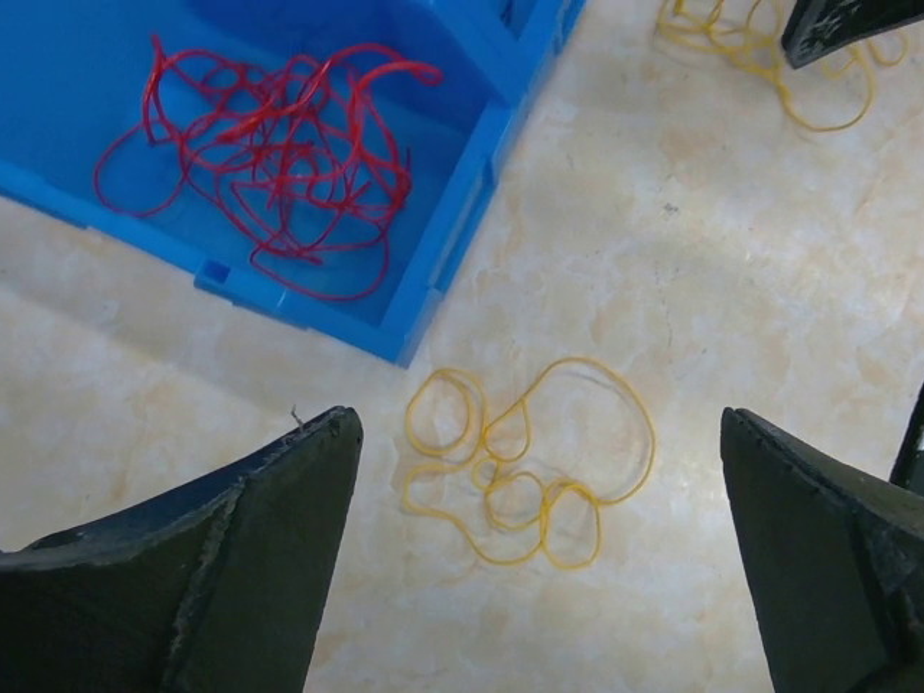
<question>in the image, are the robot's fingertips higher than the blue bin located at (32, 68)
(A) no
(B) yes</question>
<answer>(A) no</answer>
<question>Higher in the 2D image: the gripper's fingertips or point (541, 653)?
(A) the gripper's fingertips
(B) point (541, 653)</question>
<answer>(A) the gripper's fingertips</answer>
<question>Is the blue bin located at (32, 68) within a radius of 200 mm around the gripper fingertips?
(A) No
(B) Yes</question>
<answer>(A) No</answer>
